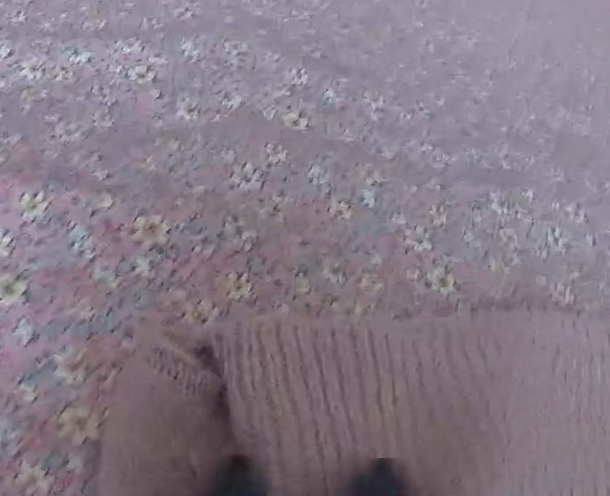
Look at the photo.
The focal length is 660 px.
Point <494, 470> sits 15.5cm from the camera.
The distance from the camera to point <591, 70> is 45.8cm.
The direct distance between point <69, 56> and point <494, 470> works out to 22.6cm.
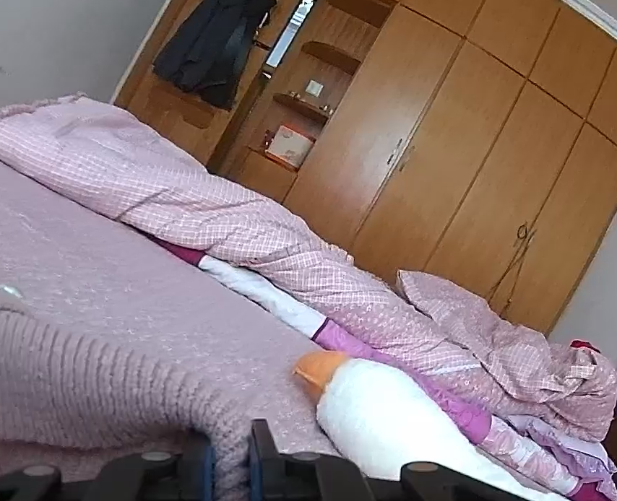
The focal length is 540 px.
Point <266, 260> sits 107.4cm from the camera.
The distance from the camera to point <596, 106> is 255.2cm.
The direct distance between point <266, 260> and point <596, 106> works out to 236.6cm.
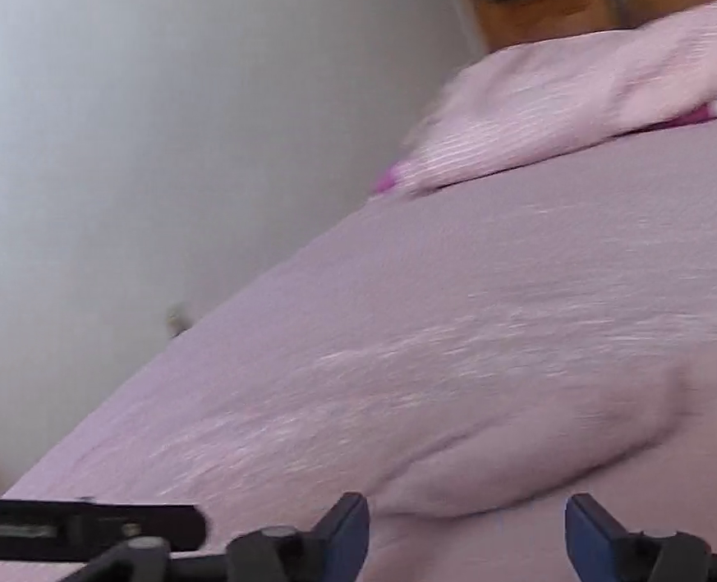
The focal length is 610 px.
Point <575, 11> sits 276.7cm from the camera.
The distance from the camera to point <339, 27> is 252.7cm.
The direct distance between point <575, 11> and point <339, 27> works out to 121.7cm.
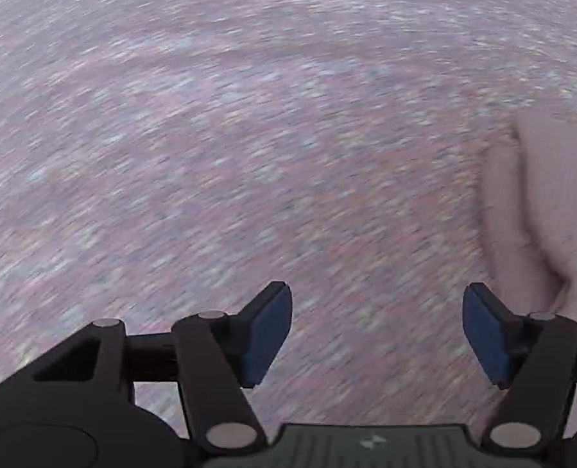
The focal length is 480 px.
Point <165, 192> sits 23.6cm from the camera.
The distance from the camera to point <95, 16> is 32.5cm.
The direct distance between point <95, 16> and point <2, 266> works out to 21.4cm.
